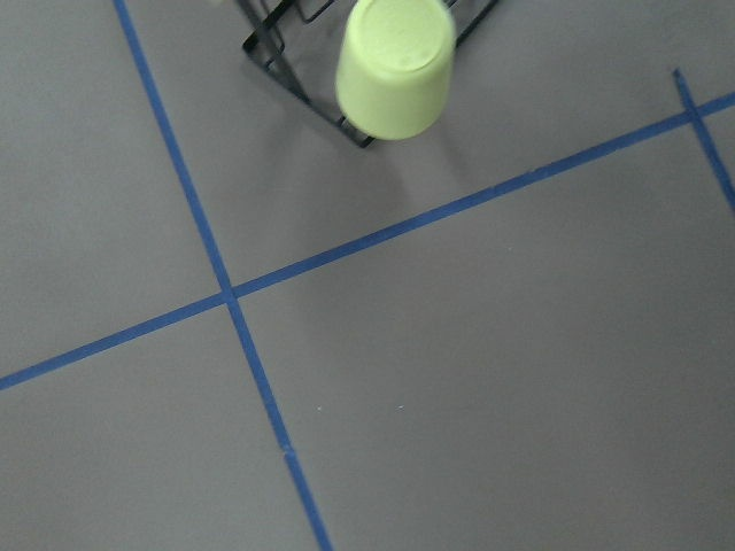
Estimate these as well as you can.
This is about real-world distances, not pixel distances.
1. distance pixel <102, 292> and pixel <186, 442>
0.138 m
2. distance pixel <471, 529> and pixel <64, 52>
0.504 m
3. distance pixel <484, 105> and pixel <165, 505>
0.406 m
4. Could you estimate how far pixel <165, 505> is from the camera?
0.422 m, roughly.
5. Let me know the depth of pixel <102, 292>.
I'd say 0.429 m.
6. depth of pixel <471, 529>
It's about 0.415 m away.
